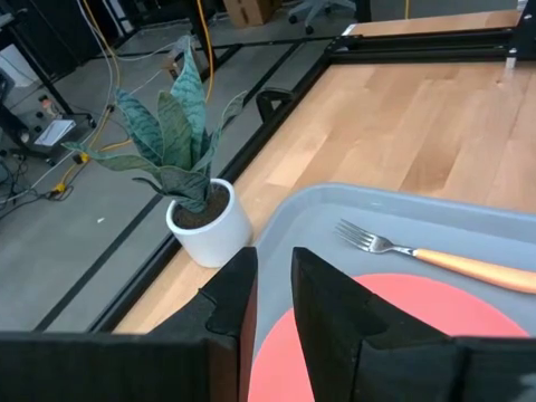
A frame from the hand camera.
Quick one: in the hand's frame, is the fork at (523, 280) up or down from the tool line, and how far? It's 12.2 cm down.
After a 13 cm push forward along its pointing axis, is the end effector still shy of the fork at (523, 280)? yes
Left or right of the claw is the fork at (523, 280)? Right, I think.
